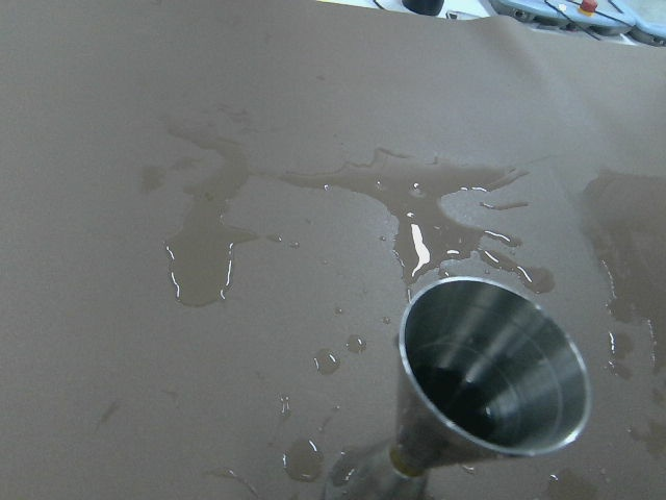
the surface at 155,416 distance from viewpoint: 0.204 meters
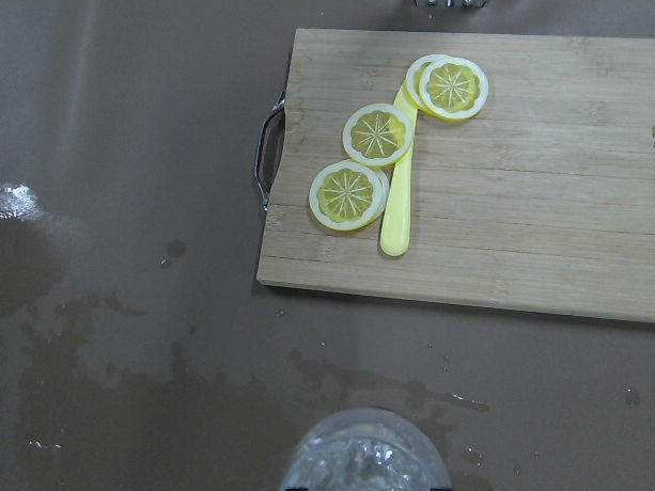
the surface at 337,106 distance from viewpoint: 0.426 meters
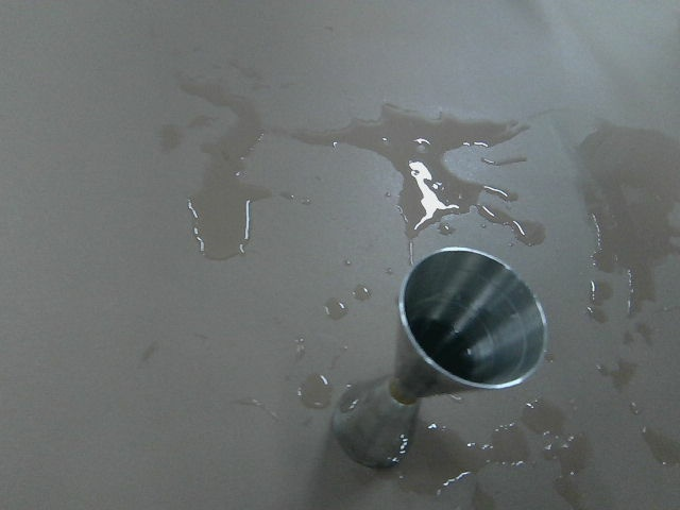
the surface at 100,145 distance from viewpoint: 0.299 meters
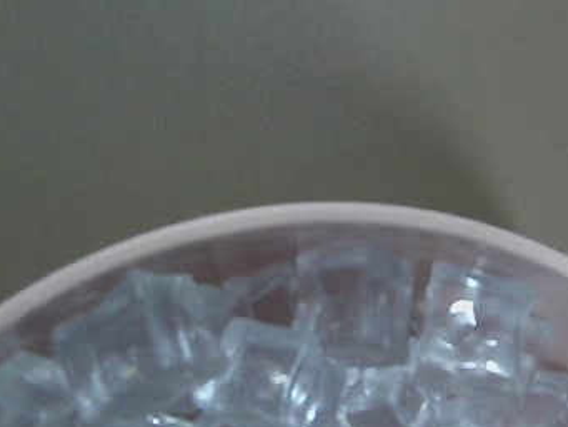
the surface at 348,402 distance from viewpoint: 0.171 meters
